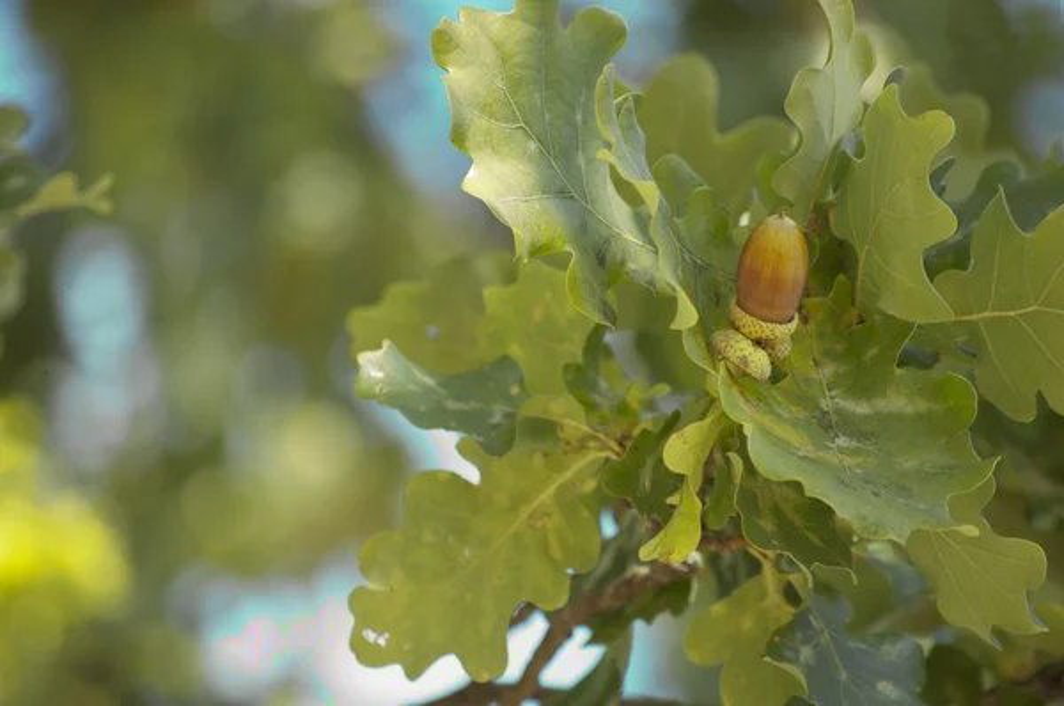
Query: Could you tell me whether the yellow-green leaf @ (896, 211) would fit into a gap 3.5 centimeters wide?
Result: yes
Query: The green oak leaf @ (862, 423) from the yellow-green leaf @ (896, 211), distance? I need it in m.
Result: 0.044 meters
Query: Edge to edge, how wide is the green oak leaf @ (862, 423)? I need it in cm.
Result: 4.0 centimeters
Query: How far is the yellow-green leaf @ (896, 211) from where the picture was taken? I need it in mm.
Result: 393 millimeters
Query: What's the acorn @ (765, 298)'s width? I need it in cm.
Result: 1.3 centimeters
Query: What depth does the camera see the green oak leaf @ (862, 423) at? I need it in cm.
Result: 39.8 centimeters
